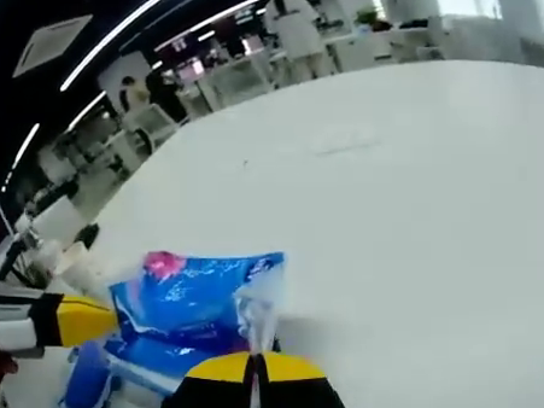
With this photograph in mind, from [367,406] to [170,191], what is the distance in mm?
516

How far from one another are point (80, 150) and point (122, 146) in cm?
142.4

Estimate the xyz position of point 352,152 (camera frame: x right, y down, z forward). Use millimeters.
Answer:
(123, -79, 369)

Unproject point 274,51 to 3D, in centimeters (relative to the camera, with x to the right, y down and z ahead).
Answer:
(6.8, -182.8, 265.6)

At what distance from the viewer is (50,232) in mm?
1323

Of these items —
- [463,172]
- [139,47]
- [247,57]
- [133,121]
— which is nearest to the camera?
[463,172]

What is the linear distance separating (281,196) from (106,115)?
200.41 inches

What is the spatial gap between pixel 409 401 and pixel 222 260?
0.167 metres

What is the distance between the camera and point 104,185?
3843 millimetres

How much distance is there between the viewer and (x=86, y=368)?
19.7 cm

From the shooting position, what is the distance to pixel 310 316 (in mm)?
193

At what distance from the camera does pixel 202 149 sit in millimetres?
671

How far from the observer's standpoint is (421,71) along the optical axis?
614 millimetres

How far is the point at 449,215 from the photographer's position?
0.215 metres

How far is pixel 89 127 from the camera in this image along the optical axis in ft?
12.698

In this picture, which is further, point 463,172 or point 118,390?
point 463,172

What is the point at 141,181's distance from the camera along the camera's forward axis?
0.688 m

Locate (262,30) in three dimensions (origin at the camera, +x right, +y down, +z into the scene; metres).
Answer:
(-0.066, -2.229, 2.721)

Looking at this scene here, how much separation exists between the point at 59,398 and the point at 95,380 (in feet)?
0.332

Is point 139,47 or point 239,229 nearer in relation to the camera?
point 239,229

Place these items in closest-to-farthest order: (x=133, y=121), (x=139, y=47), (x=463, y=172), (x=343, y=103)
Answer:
(x=463, y=172) → (x=343, y=103) → (x=133, y=121) → (x=139, y=47)

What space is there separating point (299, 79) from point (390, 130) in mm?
2528
